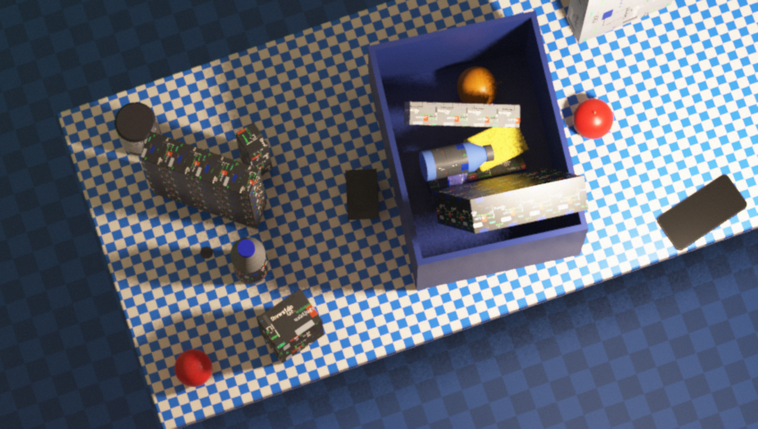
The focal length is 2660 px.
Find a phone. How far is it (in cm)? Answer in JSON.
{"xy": [702, 212], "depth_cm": 478.3}
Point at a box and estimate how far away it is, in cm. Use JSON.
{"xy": [362, 194], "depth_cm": 473.2}
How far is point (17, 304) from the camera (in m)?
5.705
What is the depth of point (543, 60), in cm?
462.6
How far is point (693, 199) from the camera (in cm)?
478.8
